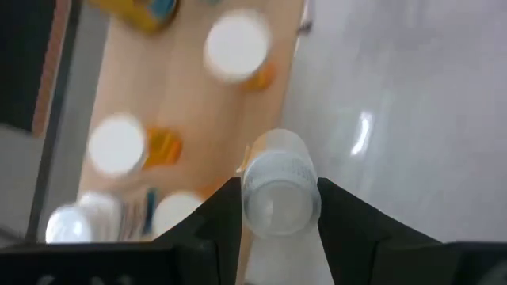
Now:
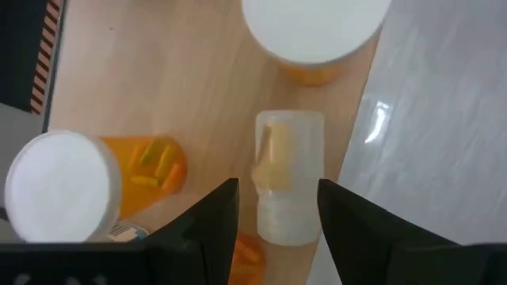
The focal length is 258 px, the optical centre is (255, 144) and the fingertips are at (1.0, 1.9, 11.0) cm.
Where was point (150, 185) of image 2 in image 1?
[158, 157]
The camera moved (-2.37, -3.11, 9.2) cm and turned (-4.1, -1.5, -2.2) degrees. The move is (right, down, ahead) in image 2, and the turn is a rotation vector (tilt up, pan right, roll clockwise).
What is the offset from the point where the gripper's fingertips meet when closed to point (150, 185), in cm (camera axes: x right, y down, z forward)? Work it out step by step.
In image 1: (158, 157)
Lens distortion: small
Without the rotation = (158, 157) rotated by (4.1, 1.5, 2.2) degrees = (166, 135)
Disparity in y = 135 − 185 = -50 px
Pixels from centre = 135 − 144 = -9 px
Depth = (focal length × move down − pixels from centre × move ahead) / disparity = (258 × (-3.11) − (-9) × 9.2) / (-50) = (-802.38 − (-82.8)) / (-50) = -719.58 / (-50) = 14.4 cm
Right of the camera = (x − centre x) × depth / focal length = (150 − 255) × 14.4 / 258 = -5.9 cm
Down from the camera = (y − centre y) × depth / focal length = (185 − 144) × 14.4 / 258 = 2.3 cm
From the fingertips = (right, down, depth) − fingertips = (-5.9, 2.3, 14.4) − (1.0, 1.9, 11.0) = (-6.9, 0.4, 3.4) cm
Between the fingers? no
